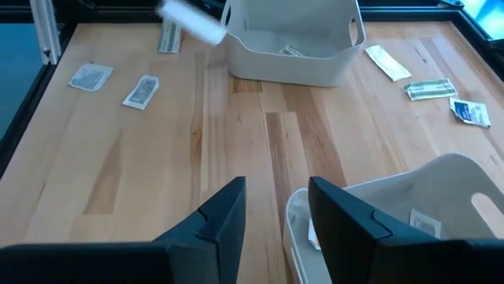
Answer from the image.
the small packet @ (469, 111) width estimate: 5.2 centimetres
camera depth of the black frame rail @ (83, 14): 43.9 centimetres
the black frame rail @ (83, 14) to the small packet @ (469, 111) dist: 65.1 centimetres
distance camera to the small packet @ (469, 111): 38.3 centimetres
